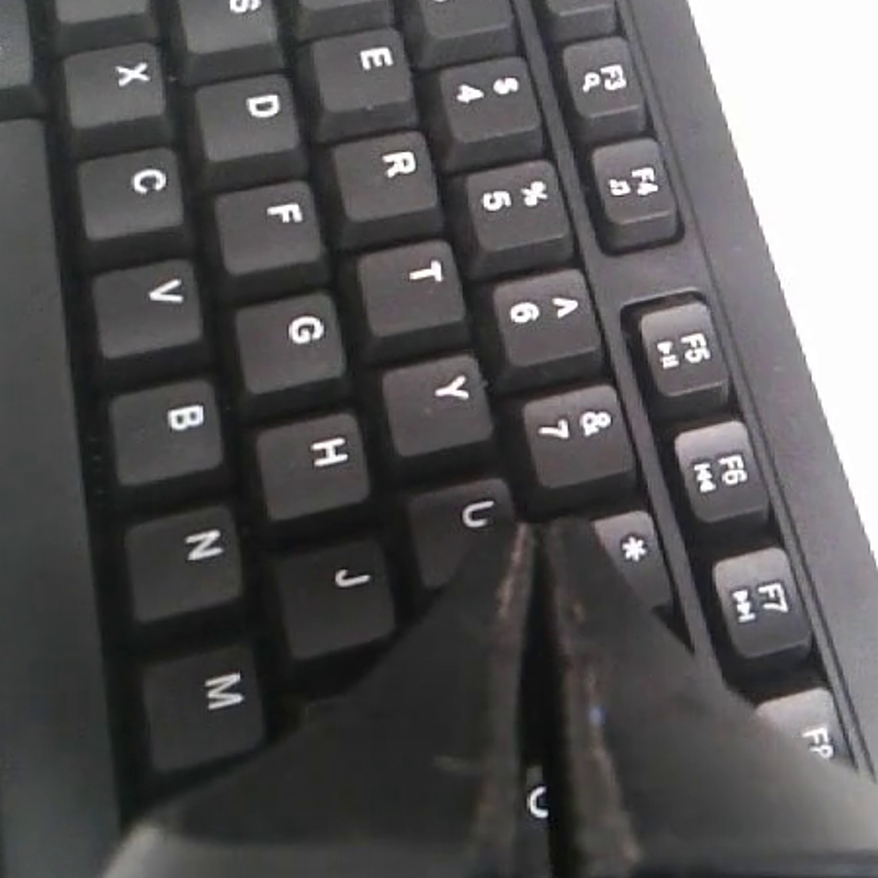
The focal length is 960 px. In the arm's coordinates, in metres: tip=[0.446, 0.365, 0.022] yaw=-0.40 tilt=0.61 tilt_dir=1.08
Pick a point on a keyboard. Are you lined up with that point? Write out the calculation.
Keyboard: at (291, 330)
Going straight down, the gripper lands at: (527, 638)
Error right in the picture ≈ -0.036 m
Error up in the picture ≈ 0.044 m
Picture right, in the arm's axes = (cos(yaw), sin(yaw)) = (cos(-0.40), sin(-0.40)) = (0.921, -0.389)
Picture up, in the arm's axes = (-sin(yaw), cos(yaw)) = (0.389, 0.921)
Move = error right × picture right + error up × picture up = -0.036 × (0.921, -0.389) + 0.044 × (0.389, 0.921) = (-0.016, 0.055) m
Goal = tip + move = (0.446, 0.365) + (-0.016, 0.055) = (0.430, 0.420) m
Distance to move = √((-0.016)² + 0.055²) = 0.057 m
Lined up (within 0.02 m)? 0.057 ≥ 0.02, so no
